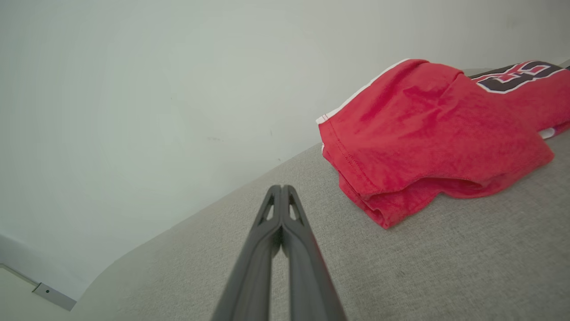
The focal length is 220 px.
Prompt: Would you say the surface at (40, 45) or the surface at (447, 110) is farther from the camera?
Response: surface at (40, 45)

Prompt: Would you say the surface at (243, 123) or the surface at (211, 45) is farther from the camera?
Response: surface at (243, 123)

Prompt: Would you say the surface at (342, 12) or the surface at (365, 191) is farther from the camera?
Response: surface at (342, 12)

Prompt: Compute the norm of the vector from the surface at (342, 12) to the surface at (365, 191). (Unit: cm) Just the number.
Response: 54.0

